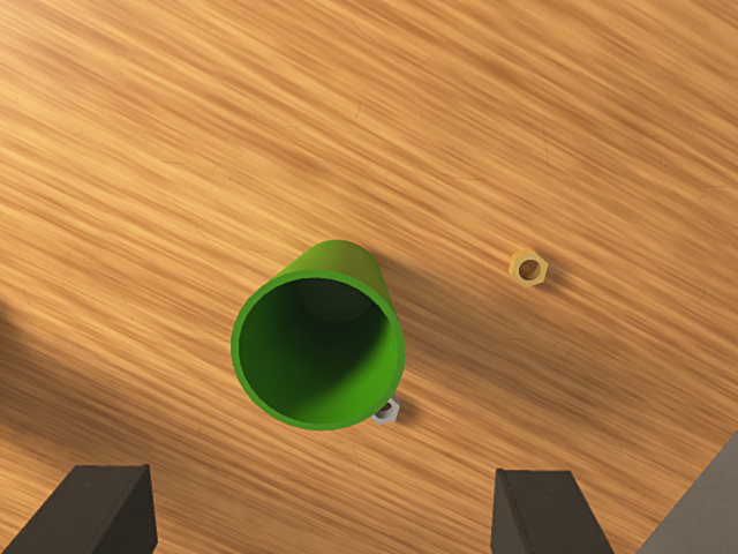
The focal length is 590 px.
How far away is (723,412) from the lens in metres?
0.32

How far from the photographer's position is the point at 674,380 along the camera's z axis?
310 mm

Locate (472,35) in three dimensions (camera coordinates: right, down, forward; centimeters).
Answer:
(4.6, -10.8, 26.4)

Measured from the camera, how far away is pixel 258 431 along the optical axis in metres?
0.33

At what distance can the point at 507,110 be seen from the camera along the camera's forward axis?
0.27m

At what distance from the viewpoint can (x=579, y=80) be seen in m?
0.27

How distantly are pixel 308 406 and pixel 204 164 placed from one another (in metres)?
0.13

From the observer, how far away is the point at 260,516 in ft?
1.13

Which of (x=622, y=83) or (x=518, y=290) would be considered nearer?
(x=622, y=83)

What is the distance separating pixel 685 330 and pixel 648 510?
11.0 cm

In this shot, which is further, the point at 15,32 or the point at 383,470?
the point at 383,470

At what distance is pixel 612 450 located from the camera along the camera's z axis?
32.4 centimetres

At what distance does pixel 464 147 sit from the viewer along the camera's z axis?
27.8cm

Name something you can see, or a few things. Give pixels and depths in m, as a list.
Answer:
- cup (321, 341): 0.284 m
- nut (535, 275): 0.291 m

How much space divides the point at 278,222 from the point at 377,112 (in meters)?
0.07

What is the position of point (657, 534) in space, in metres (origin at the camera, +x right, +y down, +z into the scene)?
(0.624, 0.557, 1.269)

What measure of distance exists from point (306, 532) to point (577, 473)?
160 mm

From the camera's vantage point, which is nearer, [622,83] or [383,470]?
[622,83]
